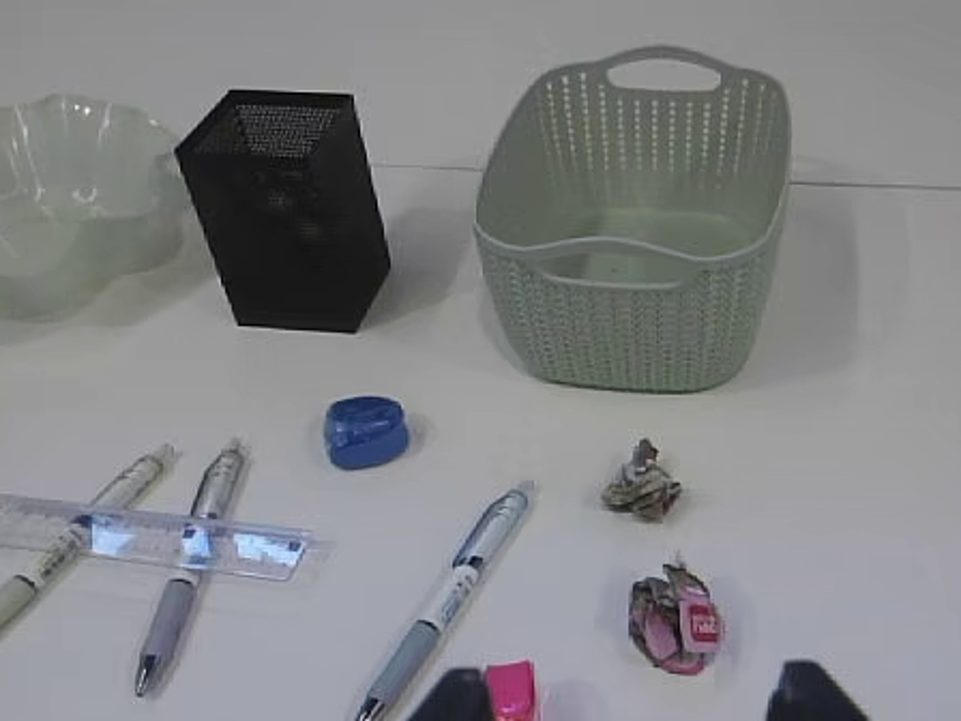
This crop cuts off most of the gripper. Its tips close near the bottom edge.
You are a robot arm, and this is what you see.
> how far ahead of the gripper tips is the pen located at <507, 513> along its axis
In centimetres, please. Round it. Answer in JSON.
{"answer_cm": 34}
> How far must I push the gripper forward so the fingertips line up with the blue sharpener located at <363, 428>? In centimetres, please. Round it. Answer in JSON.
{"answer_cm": 38}
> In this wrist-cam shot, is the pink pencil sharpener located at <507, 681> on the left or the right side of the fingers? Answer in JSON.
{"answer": "left"}
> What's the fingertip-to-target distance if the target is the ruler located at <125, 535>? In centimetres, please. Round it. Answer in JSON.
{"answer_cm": 43}
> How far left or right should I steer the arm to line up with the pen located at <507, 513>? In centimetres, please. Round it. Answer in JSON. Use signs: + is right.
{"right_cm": -5}
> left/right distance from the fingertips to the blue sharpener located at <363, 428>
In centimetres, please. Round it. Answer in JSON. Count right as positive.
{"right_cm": -12}
